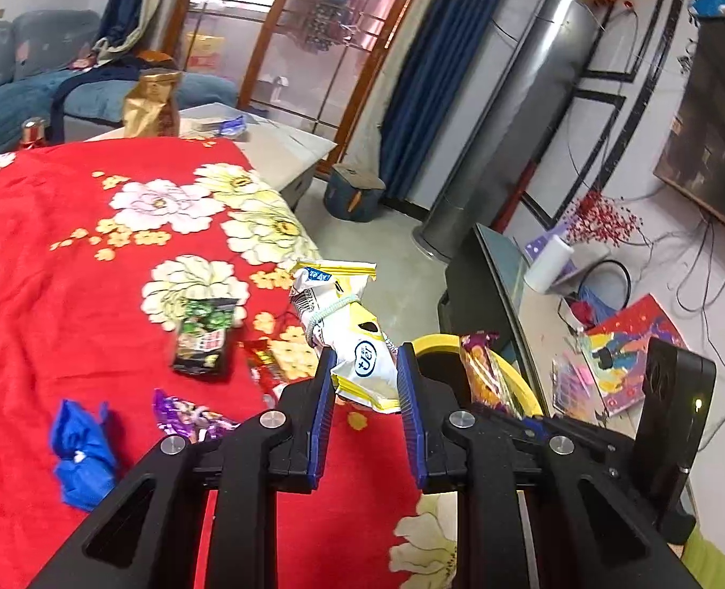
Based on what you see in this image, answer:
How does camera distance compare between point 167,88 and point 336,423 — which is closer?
point 336,423

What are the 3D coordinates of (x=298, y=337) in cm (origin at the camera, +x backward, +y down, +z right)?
(-32.0, 4.2, -6.3)

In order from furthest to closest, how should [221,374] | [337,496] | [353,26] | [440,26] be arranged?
[353,26] > [440,26] > [221,374] > [337,496]

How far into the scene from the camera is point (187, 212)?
1.264ft

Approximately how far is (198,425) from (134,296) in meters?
0.154

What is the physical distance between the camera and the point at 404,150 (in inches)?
72.94

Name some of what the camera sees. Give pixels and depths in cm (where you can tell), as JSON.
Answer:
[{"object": "dark green packet", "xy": [204, 338], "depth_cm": 25.3}, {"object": "red flowered cloth", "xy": [44, 272]}, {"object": "low cabinet", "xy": [492, 282], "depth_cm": 102.1}, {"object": "tall silver air conditioner", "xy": [513, 117], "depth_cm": 139.4}]

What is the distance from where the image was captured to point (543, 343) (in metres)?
0.782

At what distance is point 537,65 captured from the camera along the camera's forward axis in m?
1.210

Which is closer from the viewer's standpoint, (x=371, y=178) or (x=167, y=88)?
(x=167, y=88)

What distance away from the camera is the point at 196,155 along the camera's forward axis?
0.514 metres

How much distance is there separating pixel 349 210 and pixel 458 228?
629 millimetres

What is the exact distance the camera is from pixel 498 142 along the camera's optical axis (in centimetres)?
148.9

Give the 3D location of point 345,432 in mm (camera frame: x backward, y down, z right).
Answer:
(-256, 115, -14)

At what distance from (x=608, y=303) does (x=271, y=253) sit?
1.089 m

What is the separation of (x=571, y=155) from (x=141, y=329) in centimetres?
184.0

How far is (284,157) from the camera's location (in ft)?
3.579

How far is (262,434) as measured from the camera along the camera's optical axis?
7.4 centimetres
